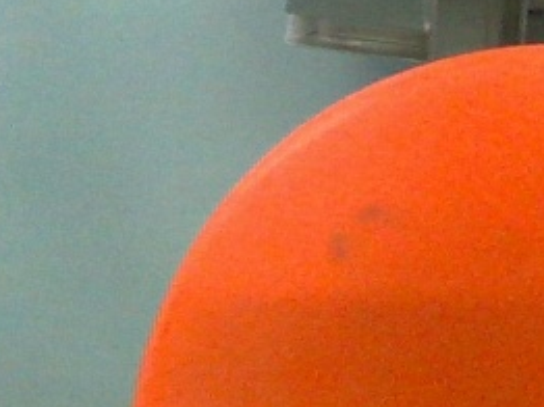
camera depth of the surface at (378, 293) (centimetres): 7.3
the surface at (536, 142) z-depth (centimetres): 7.9
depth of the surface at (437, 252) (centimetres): 7.4
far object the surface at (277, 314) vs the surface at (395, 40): surface at (395, 40)
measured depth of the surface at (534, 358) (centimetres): 6.7
